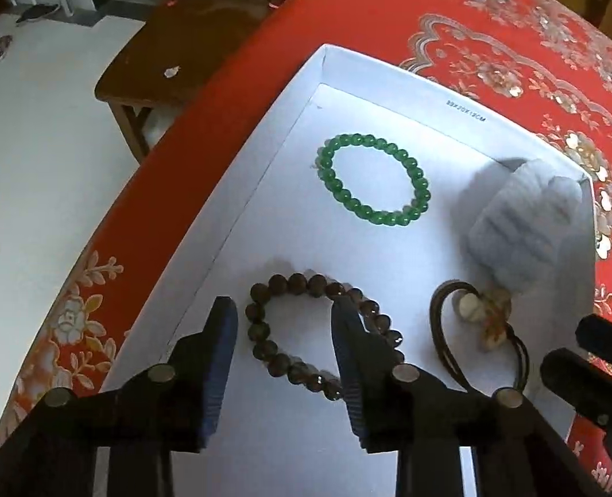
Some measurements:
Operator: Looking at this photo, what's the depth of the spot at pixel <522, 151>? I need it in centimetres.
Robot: The camera is 19.6 cm from the spot at pixel <522, 151>.
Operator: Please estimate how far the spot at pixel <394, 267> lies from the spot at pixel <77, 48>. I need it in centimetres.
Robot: Just about 182.3 cm.
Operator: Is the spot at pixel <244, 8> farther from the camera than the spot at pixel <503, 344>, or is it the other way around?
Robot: I'd go with the spot at pixel <244, 8>.
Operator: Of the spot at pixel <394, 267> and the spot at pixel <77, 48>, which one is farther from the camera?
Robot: The spot at pixel <77, 48>, it's more distant.
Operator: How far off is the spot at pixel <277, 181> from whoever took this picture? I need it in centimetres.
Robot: Looks like 19.2 cm.
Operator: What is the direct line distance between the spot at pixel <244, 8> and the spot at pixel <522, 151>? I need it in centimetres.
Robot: About 87.3 cm apart.
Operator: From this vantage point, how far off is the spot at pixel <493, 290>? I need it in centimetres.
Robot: Looks like 17.6 cm.
